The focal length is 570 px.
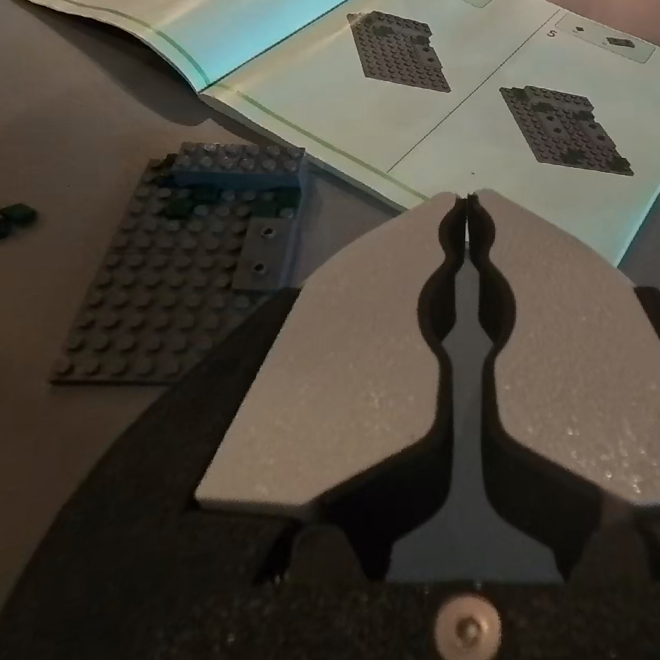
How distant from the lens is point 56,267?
23.0 cm

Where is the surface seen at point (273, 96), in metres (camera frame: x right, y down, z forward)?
(-0.024, -0.108, 0.262)

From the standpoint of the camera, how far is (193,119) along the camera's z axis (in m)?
0.265

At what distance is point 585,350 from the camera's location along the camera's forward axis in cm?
7.8

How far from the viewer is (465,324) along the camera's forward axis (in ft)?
0.645

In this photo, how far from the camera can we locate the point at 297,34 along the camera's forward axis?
28.6 cm

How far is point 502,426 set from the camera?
72 millimetres

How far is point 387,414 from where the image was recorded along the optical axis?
7.7cm

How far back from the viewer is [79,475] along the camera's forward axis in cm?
19.2

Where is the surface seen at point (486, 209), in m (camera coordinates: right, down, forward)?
(0.032, -0.025, 0.111)

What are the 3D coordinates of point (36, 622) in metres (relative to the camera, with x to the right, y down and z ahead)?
(-0.026, 0.026, 0.067)

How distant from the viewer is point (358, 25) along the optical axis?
0.935ft
